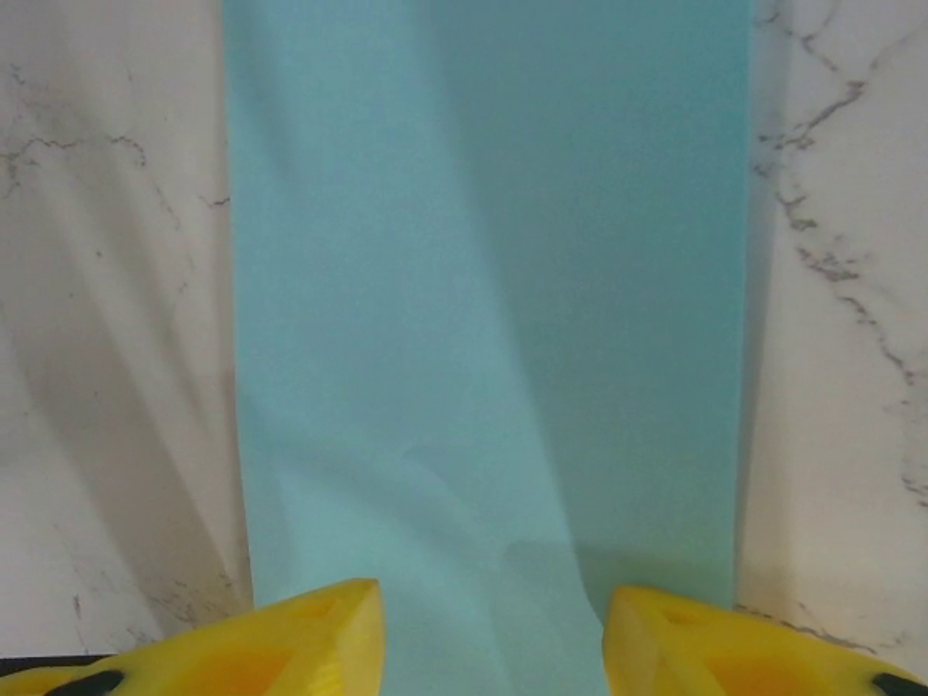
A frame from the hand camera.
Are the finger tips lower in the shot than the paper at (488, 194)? Yes
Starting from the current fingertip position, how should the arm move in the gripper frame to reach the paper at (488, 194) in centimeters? Left 0.2 centimetres, then up 5.8 centimetres, then forward 2.8 centimetres
